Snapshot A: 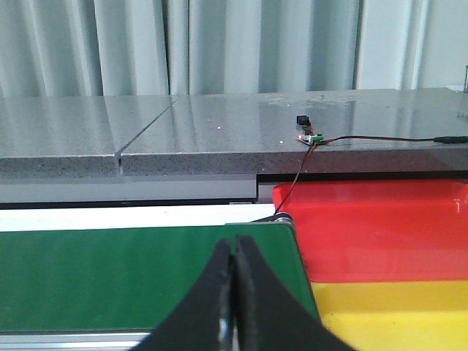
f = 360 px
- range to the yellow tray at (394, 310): 36cm
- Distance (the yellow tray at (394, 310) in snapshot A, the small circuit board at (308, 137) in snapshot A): 30cm
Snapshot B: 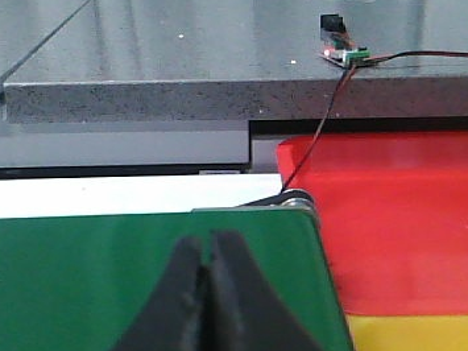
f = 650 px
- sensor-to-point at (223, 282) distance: 10cm
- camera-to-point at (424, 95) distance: 57cm
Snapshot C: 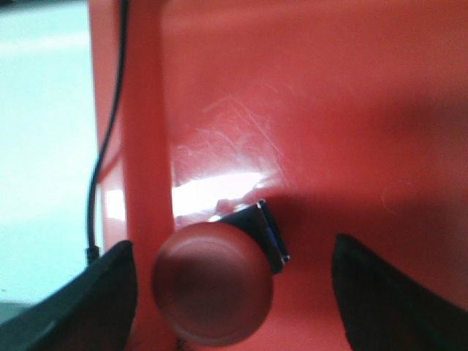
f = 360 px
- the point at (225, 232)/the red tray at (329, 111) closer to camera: the point at (225, 232)
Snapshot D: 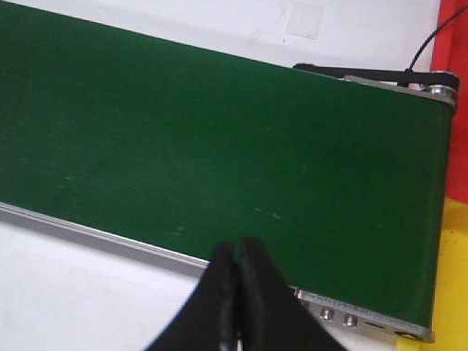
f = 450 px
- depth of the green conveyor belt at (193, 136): 30cm
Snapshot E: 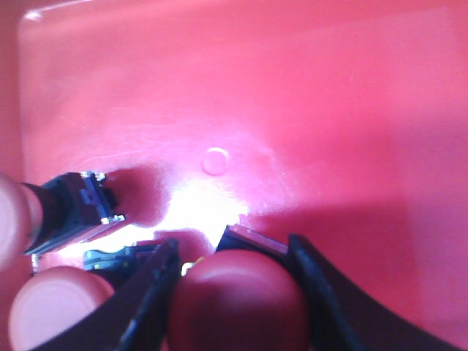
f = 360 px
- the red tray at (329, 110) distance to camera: 19cm
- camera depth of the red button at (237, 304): 9cm
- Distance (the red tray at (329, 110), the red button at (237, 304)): 13cm
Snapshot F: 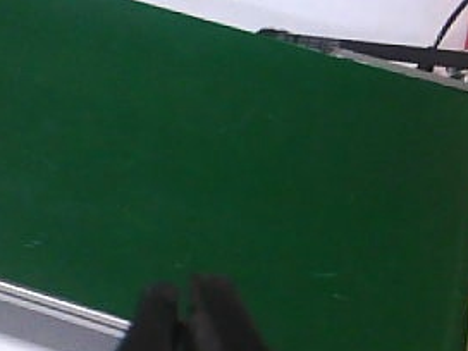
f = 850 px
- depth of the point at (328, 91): 38cm
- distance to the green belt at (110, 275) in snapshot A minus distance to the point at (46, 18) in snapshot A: -83cm
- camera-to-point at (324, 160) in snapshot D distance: 29cm
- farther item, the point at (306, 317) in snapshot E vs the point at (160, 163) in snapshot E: the point at (160, 163) in snapshot E
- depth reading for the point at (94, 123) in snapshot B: 59cm
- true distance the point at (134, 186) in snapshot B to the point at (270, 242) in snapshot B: 24cm
